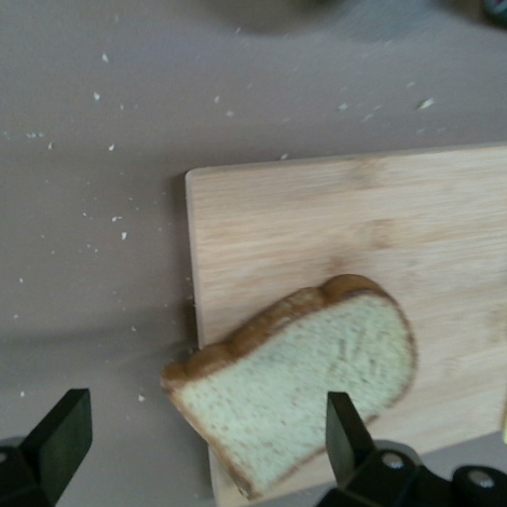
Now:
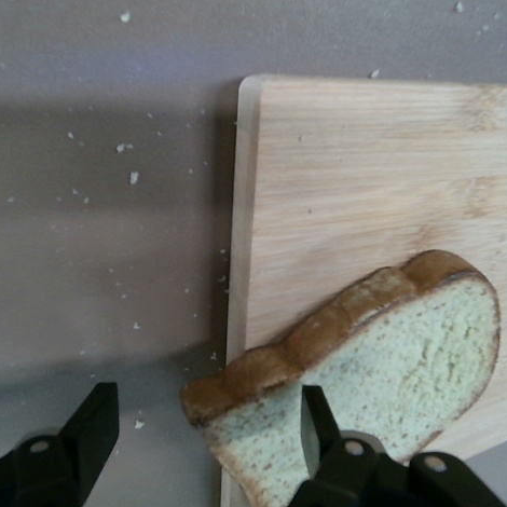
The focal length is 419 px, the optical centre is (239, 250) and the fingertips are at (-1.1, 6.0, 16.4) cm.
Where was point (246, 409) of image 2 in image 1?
[199, 382]
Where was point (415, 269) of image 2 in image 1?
[328, 288]
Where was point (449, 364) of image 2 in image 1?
[369, 360]
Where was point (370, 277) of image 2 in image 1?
[294, 295]
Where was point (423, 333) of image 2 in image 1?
[336, 335]
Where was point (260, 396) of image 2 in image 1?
[208, 374]
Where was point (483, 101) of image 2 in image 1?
[364, 169]
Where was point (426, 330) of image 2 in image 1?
[338, 333]
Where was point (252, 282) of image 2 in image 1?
[203, 299]
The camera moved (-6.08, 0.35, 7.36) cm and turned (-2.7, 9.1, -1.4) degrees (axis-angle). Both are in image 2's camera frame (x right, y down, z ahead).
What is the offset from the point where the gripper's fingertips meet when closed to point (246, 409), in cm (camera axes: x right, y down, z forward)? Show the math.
Same point in image 1: (199, 382)
Lens distortion: small
With the camera's turn undone = (199, 382) rotated by (2.7, -9.1, 1.4) degrees = (128, 362)
Parallax in x = 128 − 246 = -118 px
Pixels from centre = 128 − 239 = -111 px
Depth = (focal length × move right − pixels from centre × move ahead) / parallax = (419 × (-6.08) − (-111) × 7.36) / (-118) = (-2547.52 − (-816.96)) / (-118) = -1730.56 / (-118) = 14.7 cm
Right of the camera = (x − centre x) × depth / focal length = (246 − 239) × 14.7 / 419 = 0.2 cm
Down from the camera = (y − centre y) × depth / focal length = (409 − 250) × 14.7 / 419 = 5.6 cm
From the fingertips = (right, down, depth) − fingertips = (0.2, 5.6, 14.7) − (-1.1, 6.0, 16.4) = (1.3, -0.4, -1.7) cm
Between the fingers? yes
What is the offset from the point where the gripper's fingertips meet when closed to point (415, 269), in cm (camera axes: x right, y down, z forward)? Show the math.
Same point in image 1: (328, 288)
Lens distortion: small
With the camera's turn undone = (328, 288) rotated by (2.7, -9.1, 1.4) degrees = (259, 269)
Parallax in x = 259 − 415 = -156 px
Pixels from centre = 259 − 239 = 20 px
Depth = (focal length × move right − pixels from centre × move ahead) / parallax = (419 × (-6.08) − 20 × 7.36) / (-156) = (-2547.52 − 147.2) / (-156) = -2694.72 / (-156) = 17.3 cm
Right of the camera = (x − centre x) × depth / focal length = (415 − 239) × 17.3 / 419 = 7.3 cm
Down from the camera = (y − centre y) × depth / focal length = (269 − 250) × 17.3 / 419 = 0.8 cm
From the fingertips = (right, down, depth) − fingertips = (7.3, 0.8, 17.3) − (-1.1, 6.0, 16.4) = (8.4, -5.2, 0.9) cm
Between the fingers? no
